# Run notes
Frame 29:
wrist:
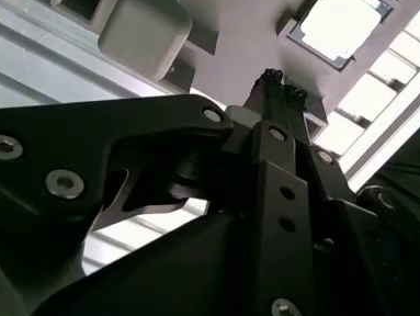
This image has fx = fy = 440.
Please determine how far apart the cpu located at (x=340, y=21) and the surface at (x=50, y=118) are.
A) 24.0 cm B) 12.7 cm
A) 24.0 cm
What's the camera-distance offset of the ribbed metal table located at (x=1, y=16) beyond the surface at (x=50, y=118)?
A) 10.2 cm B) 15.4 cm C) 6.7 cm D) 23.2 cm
D) 23.2 cm
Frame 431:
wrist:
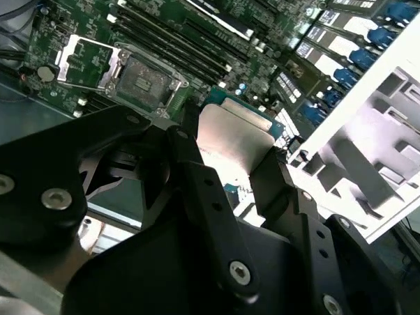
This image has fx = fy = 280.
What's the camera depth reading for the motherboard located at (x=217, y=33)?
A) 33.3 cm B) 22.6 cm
A) 33.3 cm
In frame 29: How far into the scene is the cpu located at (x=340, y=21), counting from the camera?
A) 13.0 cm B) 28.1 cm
B) 28.1 cm
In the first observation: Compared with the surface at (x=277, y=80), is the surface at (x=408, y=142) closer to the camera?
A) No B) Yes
A) No
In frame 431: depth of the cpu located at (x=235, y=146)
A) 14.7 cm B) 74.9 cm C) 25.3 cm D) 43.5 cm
A) 14.7 cm
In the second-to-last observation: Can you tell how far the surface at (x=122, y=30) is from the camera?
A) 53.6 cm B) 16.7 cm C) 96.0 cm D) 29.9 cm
B) 16.7 cm
